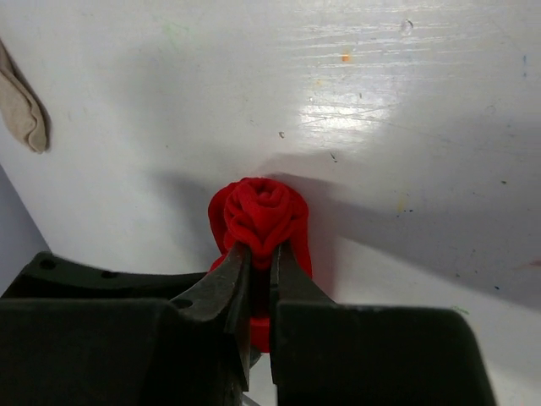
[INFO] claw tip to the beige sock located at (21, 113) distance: 0.276 meters
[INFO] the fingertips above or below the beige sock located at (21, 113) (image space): below
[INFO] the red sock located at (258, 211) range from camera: 0.135 meters
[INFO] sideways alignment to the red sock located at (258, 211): left 0.002 meters
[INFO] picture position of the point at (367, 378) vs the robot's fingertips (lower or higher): lower
